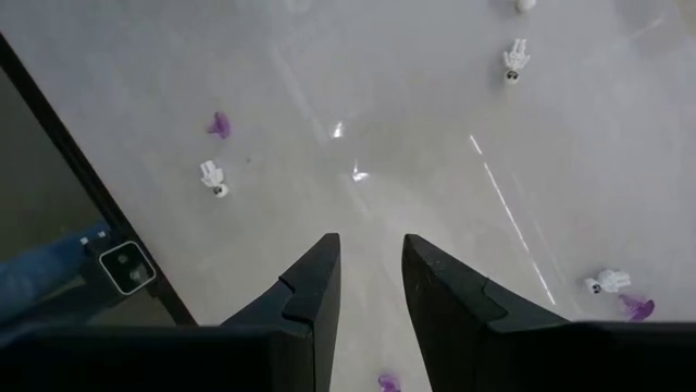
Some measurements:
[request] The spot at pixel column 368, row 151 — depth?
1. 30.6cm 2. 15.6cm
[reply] 1
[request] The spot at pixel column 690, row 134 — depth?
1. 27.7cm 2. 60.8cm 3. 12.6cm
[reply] 1
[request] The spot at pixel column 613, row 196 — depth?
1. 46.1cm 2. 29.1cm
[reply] 2
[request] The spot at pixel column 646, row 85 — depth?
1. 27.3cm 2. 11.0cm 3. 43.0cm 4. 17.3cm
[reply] 1
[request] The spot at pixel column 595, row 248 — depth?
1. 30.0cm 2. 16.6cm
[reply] 1
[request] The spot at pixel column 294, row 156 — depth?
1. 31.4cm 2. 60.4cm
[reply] 1
